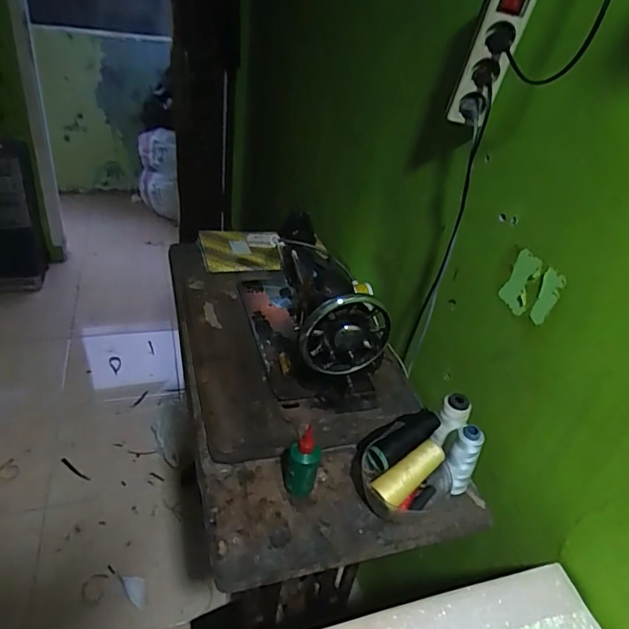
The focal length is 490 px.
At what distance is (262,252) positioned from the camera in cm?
116.0

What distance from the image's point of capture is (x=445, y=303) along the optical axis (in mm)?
836

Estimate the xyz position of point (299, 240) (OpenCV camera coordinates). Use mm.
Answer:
(-27, -132, 888)

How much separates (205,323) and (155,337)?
1.21 meters

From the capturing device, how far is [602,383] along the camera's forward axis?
563 millimetres

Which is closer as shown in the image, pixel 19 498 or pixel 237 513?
pixel 237 513

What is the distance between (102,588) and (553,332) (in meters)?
1.23

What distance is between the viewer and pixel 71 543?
1.32 meters

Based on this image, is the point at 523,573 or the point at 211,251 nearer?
the point at 523,573

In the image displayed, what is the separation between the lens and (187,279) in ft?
3.48

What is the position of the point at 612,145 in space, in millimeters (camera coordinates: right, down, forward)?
(320, -181, 531)

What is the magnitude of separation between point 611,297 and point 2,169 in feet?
6.60

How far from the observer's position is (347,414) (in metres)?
0.79

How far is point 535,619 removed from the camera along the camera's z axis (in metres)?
0.57

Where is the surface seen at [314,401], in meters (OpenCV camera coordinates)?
(0.000, 0.143, 0.807)

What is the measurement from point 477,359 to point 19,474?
137.9cm

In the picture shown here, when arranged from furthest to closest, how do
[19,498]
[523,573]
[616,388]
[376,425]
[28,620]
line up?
[19,498] → [28,620] → [376,425] → [523,573] → [616,388]

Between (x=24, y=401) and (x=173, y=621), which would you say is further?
(x=24, y=401)

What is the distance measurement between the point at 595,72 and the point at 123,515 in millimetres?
1483

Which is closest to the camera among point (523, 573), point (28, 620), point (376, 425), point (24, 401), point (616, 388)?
point (616, 388)

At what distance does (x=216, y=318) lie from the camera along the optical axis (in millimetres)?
952

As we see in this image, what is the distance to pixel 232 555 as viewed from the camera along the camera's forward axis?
23.72 inches

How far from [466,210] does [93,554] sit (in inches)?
49.67
